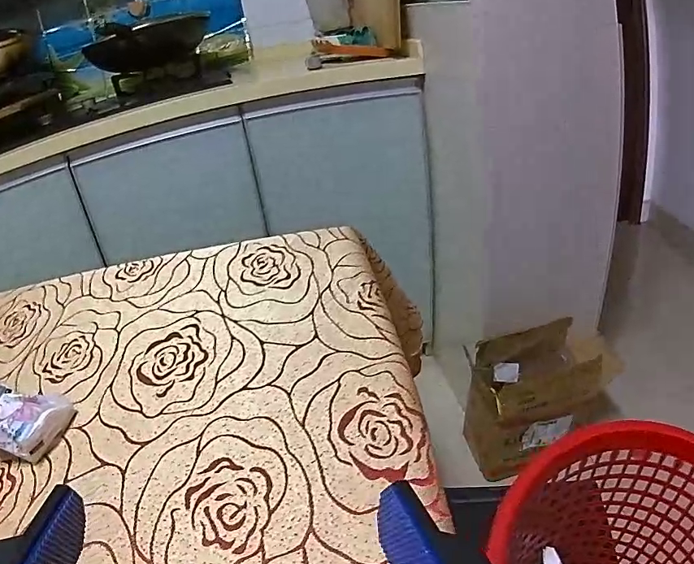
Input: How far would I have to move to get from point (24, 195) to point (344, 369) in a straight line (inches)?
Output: approx. 35.1 inches
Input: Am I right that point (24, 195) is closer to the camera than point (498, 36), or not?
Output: nope
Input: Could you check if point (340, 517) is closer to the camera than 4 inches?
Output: nope
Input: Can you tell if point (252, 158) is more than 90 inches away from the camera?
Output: nope
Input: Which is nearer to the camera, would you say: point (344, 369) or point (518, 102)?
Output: point (344, 369)
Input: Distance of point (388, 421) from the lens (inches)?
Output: approx. 11.2 inches
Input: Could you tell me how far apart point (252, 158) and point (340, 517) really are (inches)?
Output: approx. 34.1 inches
